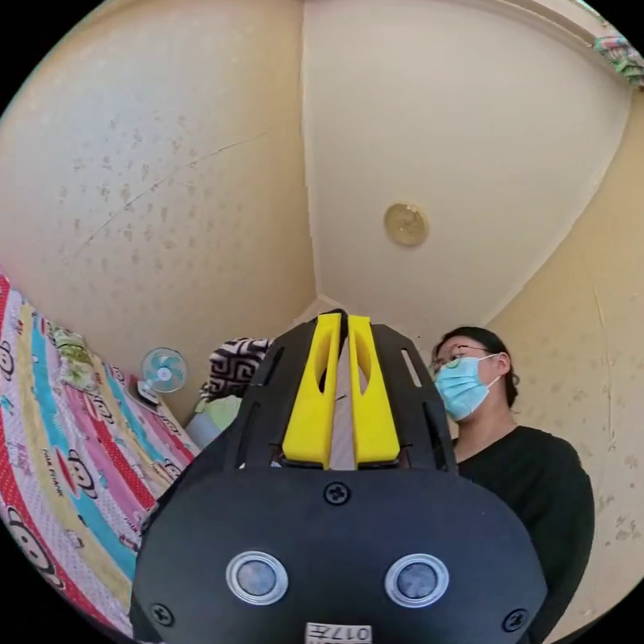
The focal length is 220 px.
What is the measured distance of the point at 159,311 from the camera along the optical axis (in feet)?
4.756

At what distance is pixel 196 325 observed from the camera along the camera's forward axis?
5.984 feet

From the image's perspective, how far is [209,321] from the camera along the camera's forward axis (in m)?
1.928

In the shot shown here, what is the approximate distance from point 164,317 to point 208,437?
144.9 cm

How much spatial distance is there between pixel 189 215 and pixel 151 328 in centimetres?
87.7

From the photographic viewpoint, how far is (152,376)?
1.434 meters

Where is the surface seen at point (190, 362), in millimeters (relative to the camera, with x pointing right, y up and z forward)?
(-1280, -387, 1951)

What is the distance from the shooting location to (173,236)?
4.182ft

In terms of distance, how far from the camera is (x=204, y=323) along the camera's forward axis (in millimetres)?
1883

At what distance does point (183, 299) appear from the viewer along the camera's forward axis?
159.4cm

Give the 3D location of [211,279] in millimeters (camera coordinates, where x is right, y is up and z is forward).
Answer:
(-927, 344, 1723)

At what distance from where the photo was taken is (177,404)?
2071 mm

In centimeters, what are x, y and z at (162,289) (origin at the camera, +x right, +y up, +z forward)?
(-117.2, 23.2, 139.6)

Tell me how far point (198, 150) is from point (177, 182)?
24.5cm

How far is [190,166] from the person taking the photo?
108.8 cm
